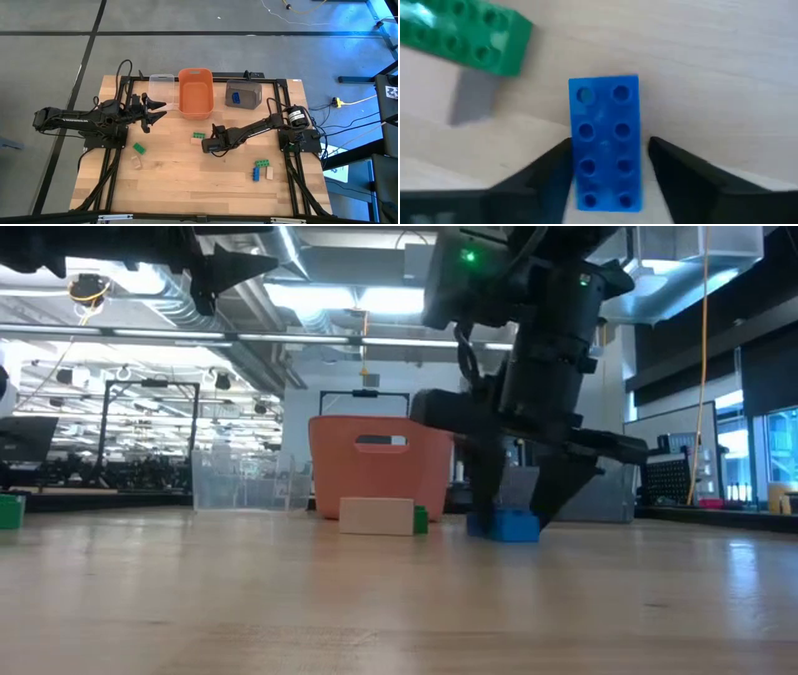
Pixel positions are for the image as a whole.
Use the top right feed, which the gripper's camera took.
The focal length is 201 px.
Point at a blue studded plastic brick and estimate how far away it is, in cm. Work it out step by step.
Location: (603, 141)
Edges: (603, 76), (607, 211)
Size in pixels = √((607 − 603)² + (211 − 76)²) = 135 px
Real size ≈ 6.3 cm
Depth = focal length × real size ÷ size in pixels = 201 × 6.3 ÷ 135 = 9.4 cm
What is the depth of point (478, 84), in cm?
10.3
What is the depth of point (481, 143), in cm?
12.5
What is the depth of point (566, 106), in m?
0.11
